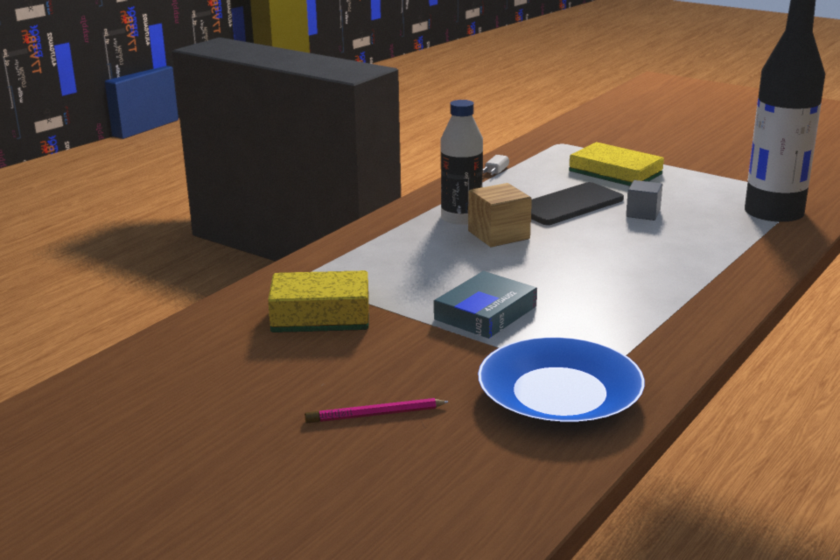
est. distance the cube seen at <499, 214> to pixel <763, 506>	0.9 metres
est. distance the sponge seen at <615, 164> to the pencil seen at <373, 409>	0.7 metres
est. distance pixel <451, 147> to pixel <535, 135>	0.4 metres
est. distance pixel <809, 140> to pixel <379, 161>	1.4 metres
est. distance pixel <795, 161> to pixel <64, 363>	1.7 metres
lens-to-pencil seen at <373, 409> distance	1.0 metres
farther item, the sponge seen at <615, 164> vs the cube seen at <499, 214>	The sponge
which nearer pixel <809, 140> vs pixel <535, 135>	Pixel <809, 140>
